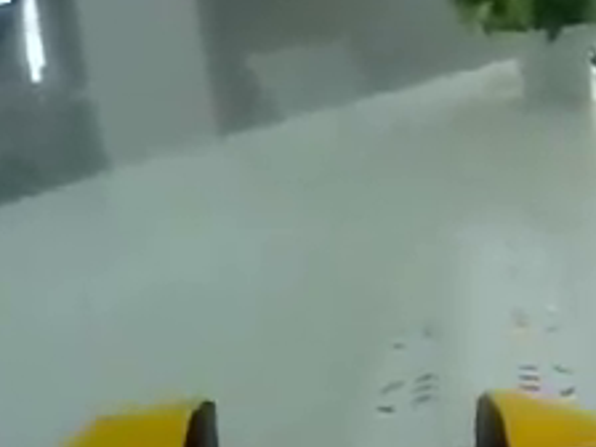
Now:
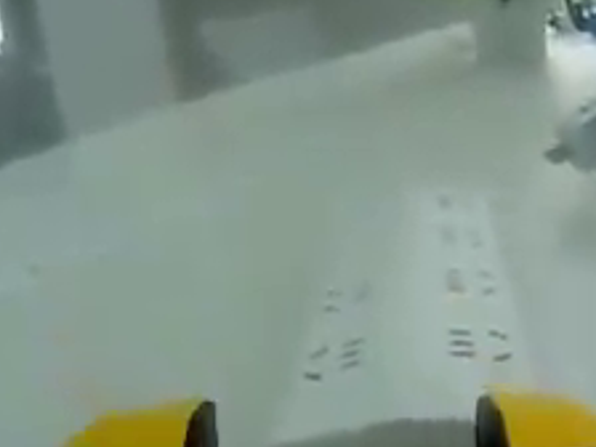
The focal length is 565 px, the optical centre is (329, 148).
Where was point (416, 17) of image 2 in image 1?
[462, 54]
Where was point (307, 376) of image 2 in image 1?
[379, 409]
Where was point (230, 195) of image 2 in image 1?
[283, 230]
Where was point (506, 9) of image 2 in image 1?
[552, 47]
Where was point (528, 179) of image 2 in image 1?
[584, 222]
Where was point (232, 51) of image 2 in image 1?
[279, 84]
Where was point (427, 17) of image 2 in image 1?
[473, 54]
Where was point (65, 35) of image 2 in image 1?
[108, 64]
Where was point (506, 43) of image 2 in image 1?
[552, 81]
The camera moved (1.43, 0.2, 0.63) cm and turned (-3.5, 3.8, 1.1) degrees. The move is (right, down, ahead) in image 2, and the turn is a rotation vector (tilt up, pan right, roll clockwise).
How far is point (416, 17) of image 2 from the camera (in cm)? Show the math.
Match in image 1: (462, 54)
Lens distortion: small
Corrected for the turn = (462, 54) rotated by (3.5, -3.8, -1.1) degrees = (422, 17)
Disparity in x = 422 − 416 = 6 px, too small to triangulate
Depth by eye ≈ 252.0 cm
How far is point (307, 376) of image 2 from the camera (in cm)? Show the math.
Match in image 1: (379, 409)
Lens distortion: too large to triangulate
Depth by eye ≈ 18.5 cm
